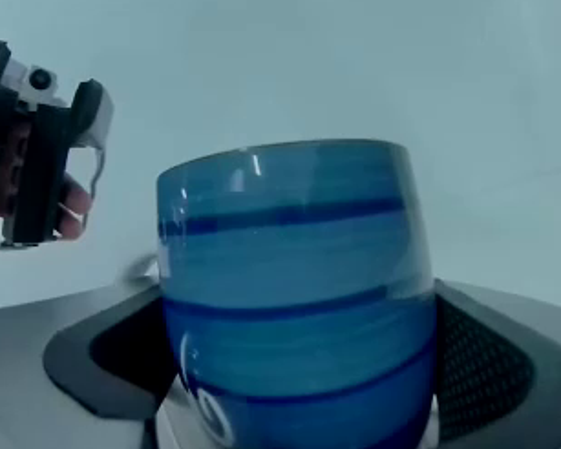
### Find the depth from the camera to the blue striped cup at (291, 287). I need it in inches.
about 3 inches

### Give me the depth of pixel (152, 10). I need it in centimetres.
about 39 centimetres

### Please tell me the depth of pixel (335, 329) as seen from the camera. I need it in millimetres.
about 74 millimetres

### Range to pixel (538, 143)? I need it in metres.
about 0.39 metres

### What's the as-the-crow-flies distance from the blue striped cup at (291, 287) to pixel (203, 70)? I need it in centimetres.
about 45 centimetres

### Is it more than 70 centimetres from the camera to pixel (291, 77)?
nope

